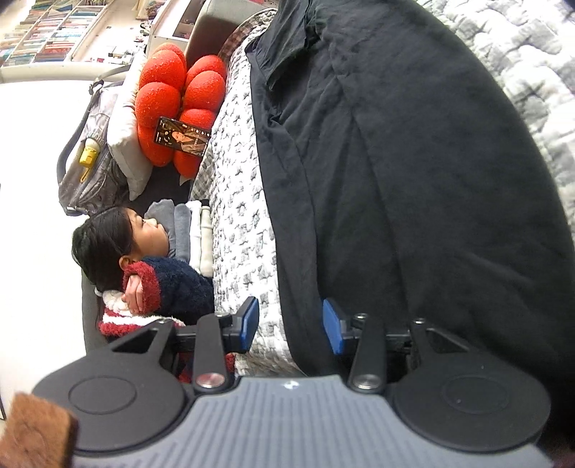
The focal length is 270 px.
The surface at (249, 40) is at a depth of 545 mm.
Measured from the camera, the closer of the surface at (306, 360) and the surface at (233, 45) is the surface at (306, 360).
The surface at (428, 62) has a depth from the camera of 117 mm.
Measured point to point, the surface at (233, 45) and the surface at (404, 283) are 781 mm apart.
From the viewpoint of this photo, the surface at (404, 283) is 135 mm away.
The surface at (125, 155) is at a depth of 591 mm.
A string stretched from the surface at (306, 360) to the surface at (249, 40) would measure 708 mm.
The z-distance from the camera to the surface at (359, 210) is 170 mm.
